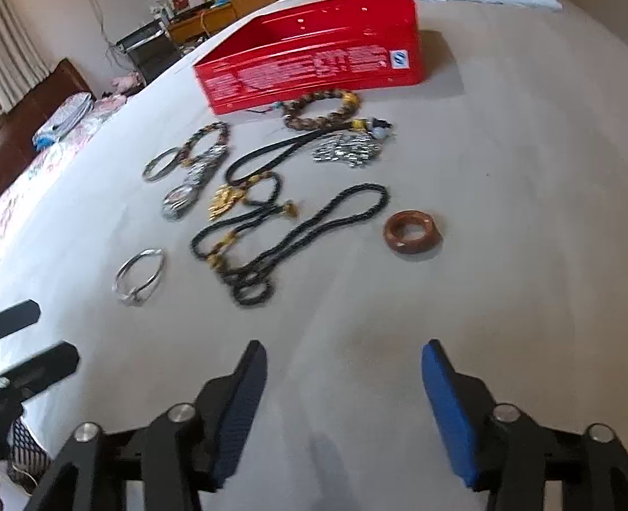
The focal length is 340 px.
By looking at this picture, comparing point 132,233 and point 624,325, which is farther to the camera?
point 132,233

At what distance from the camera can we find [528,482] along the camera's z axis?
0.047 metres

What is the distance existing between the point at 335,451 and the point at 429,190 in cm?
15.8

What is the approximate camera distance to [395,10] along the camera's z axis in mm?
404

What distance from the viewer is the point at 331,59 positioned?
29.5cm

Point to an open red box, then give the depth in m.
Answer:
(313, 61), 0.300 m

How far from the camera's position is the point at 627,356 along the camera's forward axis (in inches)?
4.13

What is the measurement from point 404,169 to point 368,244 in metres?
0.068

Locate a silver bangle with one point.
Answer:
(139, 277)

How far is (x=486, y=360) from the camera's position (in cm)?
13.1

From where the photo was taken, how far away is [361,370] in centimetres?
14.6

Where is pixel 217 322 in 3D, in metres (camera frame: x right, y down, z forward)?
(-0.054, 0.037, 0.184)

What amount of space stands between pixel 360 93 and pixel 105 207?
0.955 feet

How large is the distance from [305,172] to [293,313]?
116mm

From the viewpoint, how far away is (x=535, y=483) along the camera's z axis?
46 mm

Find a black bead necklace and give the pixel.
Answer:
[293, 238]

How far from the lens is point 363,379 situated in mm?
143

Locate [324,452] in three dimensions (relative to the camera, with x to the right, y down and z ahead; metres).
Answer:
(0.003, 0.083, 0.127)

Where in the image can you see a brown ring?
(413, 232)

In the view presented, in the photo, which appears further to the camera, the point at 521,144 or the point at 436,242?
the point at 521,144

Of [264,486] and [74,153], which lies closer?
[264,486]
